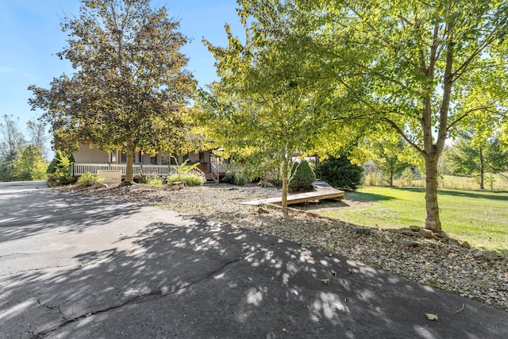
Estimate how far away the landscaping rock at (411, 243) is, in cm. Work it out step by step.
Endpoints: (402, 242), (418, 245)
Actual size: about 29.6 cm
Size in pixels = sqrt((418 - 402)^2 + (245 - 242)^2) = 16 px
Focal length: about 240 px
Depth = focal length * actual size / size in pixels = 240 * 29.6 / 16 = 444.0 cm
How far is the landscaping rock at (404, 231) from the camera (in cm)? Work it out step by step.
Endpoints: (397, 229), (414, 232)
Actual size: about 37.6 cm
Size in pixels = sqrt((414 - 397)^2 + (232 - 229)^2) = 17 px
Depth = focal length * actual size / size in pixels = 240 * 37.6 / 17 = 530.8 cm
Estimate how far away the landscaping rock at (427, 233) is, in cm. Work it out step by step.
Endpoints: (419, 231), (433, 235)
Actual size: about 32.9 cm
Size in pixels = sqrt((433 - 419)^2 + (235 - 231)^2) = 15 px
Depth = focal length * actual size / size in pixels = 240 * 32.9 / 15 = 526.4 cm
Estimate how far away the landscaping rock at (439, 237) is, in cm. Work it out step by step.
Endpoints: (432, 234), (447, 240)
Actual size: about 33.5 cm
Size in pixels = sqrt((447 - 432)^2 + (240 - 234)^2) = 16 px
Depth = focal length * actual size / size in pixels = 240 * 33.5 / 16 = 502.5 cm
